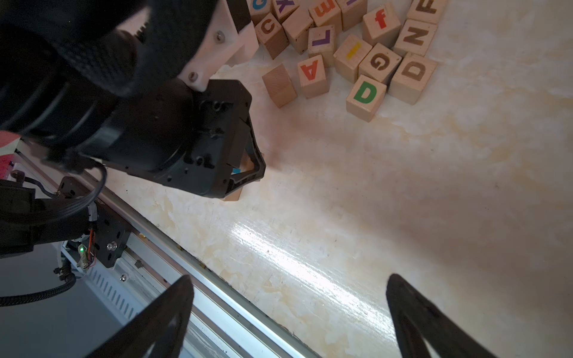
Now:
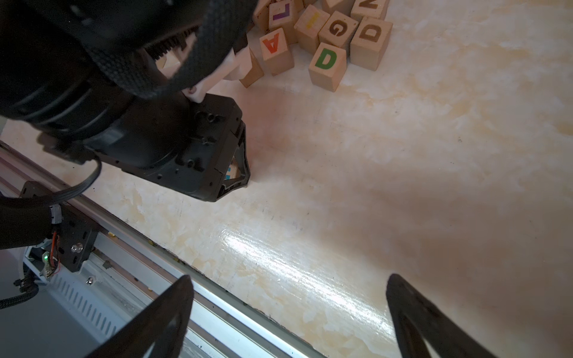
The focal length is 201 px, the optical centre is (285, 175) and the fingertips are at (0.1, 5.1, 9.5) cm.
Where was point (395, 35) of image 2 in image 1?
[436, 70]
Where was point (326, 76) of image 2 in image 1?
[364, 110]
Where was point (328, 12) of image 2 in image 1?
[370, 44]
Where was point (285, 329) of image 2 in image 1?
[308, 347]
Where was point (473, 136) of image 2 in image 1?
[511, 184]
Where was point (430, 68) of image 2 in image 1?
[471, 108]
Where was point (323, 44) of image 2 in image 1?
[363, 77]
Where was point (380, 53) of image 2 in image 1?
[422, 91]
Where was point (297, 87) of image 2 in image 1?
[331, 113]
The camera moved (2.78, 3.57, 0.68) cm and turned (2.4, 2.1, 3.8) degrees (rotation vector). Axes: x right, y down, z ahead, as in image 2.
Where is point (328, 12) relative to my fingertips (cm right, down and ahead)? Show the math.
In image 1: (370, 44)
Lens distortion: small, but non-square pixels can throw off triangulation
Depth ≈ 21.9 cm
Right of the camera ≈ 4.6 cm
Down from the camera ≈ -16.5 cm
From the fingertips = (right, down, depth) − fingertips = (4.6, -16.5, 21.9) − (0.1, 5.1, 9.5) = (4.5, -21.6, 12.4) cm
Between the fingers? no
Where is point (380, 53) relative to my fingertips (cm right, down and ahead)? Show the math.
In image 1: (422, 91)
Lens distortion: small
Without the rotation = (422, 91) rotated by (-2.4, -2.1, -3.8) degrees = (404, 94)
Shift in y = 94 − 53 = 41 px
Pixels from centre = 94 − 175 = -81 px
Depth = (focal length × move down − pixels from centre × move ahead) / shift = (201 × 3.57 − (-81) × 0.68) / 41 = (717.57 − (-55.08)) / 41 = 772.65 / 41 = 18.8 cm
Right of the camera ≈ 8.9 cm
Down from the camera ≈ -10.6 cm
From the fingertips = (right, down, depth) − fingertips = (8.9, -10.6, 18.8) − (0.1, 5.1, 9.5) = (8.8, -15.7, 9.3) cm
Between the fingers? no
